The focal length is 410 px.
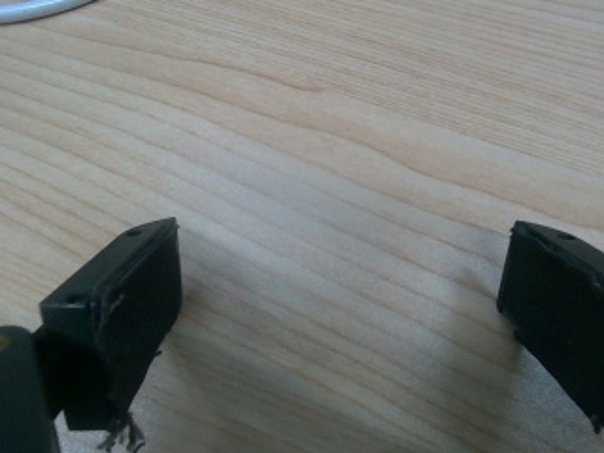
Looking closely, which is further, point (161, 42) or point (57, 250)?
point (161, 42)

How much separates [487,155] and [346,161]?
1.72 inches

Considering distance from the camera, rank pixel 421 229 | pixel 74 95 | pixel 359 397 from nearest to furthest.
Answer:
pixel 359 397, pixel 421 229, pixel 74 95

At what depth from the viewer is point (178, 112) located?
0.136m

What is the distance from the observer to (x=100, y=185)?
12.2 cm

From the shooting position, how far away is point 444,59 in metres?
0.148

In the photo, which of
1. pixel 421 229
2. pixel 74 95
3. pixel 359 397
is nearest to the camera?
pixel 359 397

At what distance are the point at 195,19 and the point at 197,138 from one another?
0.203ft

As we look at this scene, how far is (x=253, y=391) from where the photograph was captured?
0.303ft

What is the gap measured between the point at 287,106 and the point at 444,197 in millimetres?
59

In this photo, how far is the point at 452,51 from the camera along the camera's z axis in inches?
5.89

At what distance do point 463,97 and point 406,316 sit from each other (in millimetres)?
81

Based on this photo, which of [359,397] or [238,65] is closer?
[359,397]

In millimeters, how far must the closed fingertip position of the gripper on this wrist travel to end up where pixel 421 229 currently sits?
26

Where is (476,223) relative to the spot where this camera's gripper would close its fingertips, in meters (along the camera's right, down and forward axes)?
(0.040, -0.007, 0.002)

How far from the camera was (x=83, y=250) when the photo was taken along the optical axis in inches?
4.34

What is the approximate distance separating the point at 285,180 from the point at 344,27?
7.4 centimetres

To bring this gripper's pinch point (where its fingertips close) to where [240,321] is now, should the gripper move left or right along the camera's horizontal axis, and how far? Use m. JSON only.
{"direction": "left", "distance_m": 0.023}

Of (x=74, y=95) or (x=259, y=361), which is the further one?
(x=74, y=95)

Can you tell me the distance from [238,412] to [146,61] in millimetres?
125

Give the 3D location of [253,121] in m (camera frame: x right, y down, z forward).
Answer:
(-0.016, -0.034, 0.134)

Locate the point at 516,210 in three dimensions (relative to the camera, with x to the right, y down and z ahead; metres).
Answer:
(0.060, -0.005, 0.116)

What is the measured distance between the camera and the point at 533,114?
134 millimetres

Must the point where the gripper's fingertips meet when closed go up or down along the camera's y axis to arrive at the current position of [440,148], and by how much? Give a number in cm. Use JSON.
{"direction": "up", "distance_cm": 3.1}

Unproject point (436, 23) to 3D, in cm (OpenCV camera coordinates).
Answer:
(5.2, -7.8, 15.7)

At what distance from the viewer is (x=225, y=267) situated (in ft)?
0.357

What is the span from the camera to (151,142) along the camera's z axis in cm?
13.0
